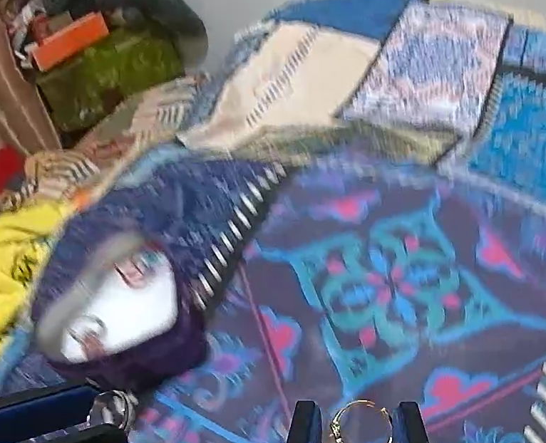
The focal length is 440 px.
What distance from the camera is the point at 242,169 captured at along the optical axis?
31.7 centimetres

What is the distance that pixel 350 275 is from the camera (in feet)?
0.723

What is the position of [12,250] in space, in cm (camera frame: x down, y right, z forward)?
(1.9, -34.0, 50.1)

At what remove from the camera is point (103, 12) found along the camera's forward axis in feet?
4.529

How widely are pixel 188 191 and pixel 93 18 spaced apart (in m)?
1.360

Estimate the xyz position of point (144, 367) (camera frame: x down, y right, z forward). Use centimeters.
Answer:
(7.2, -6.8, 21.2)

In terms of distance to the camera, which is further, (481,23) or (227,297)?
(481,23)

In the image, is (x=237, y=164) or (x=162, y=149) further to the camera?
(x=162, y=149)

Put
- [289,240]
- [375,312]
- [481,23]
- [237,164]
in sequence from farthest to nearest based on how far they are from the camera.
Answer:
[481,23] > [237,164] > [289,240] > [375,312]

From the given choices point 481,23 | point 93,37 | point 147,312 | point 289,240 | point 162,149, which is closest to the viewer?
point 147,312

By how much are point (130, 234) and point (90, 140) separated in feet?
3.186

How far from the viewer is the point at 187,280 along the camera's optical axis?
0.270 meters

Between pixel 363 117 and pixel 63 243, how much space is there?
35.2 centimetres

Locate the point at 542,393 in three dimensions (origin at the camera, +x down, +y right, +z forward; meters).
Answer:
(0.071, 0.115, 0.152)

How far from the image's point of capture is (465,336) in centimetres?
17.8

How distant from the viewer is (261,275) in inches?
9.73

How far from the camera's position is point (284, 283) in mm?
235

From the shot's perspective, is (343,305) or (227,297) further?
(227,297)

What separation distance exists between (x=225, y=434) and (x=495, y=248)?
170 mm

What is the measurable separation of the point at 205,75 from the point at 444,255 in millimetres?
931

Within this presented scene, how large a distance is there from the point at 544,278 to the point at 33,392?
0.249m

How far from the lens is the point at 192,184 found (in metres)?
0.319

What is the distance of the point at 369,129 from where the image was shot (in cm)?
41.3
